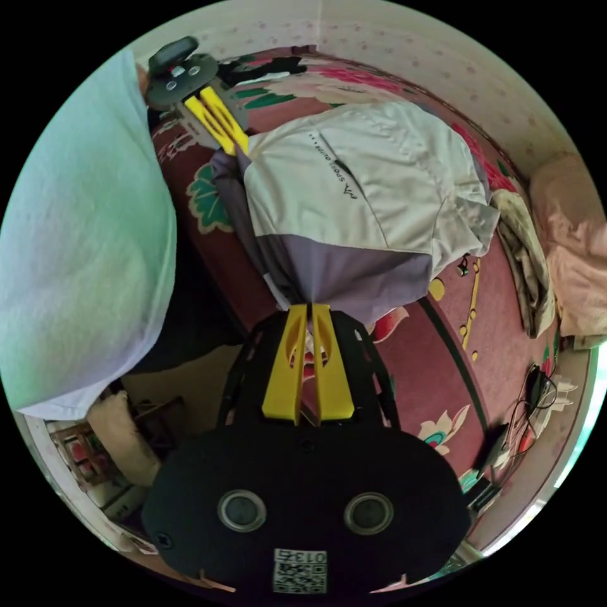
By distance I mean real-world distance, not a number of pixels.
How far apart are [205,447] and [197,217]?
0.344 meters

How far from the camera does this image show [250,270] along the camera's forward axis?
249mm

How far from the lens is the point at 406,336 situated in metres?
0.242

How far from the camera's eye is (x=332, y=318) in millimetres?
106

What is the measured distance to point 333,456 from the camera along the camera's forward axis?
0.041 meters

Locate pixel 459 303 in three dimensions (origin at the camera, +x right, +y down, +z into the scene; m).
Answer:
(0.274, -0.011, 0.241)

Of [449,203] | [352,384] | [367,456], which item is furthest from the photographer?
[449,203]

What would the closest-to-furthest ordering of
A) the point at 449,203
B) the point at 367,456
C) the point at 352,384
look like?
the point at 367,456 → the point at 352,384 → the point at 449,203

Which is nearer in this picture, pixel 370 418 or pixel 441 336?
pixel 370 418

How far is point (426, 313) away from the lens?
0.796 ft

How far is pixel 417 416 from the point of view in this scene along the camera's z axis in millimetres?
231

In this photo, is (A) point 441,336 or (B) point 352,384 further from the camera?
(A) point 441,336

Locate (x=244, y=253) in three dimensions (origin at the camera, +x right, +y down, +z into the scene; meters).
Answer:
(-0.091, -0.085, 0.250)

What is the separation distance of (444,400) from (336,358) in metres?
0.311

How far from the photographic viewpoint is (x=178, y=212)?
0.263 meters

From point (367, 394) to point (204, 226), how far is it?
0.329 m

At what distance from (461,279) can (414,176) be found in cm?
19.6

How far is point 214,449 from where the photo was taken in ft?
0.136

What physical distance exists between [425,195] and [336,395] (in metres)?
0.297

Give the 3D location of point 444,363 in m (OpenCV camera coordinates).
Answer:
(0.236, 0.090, 0.236)

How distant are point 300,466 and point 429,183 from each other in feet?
1.147

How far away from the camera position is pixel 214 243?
0.255 m
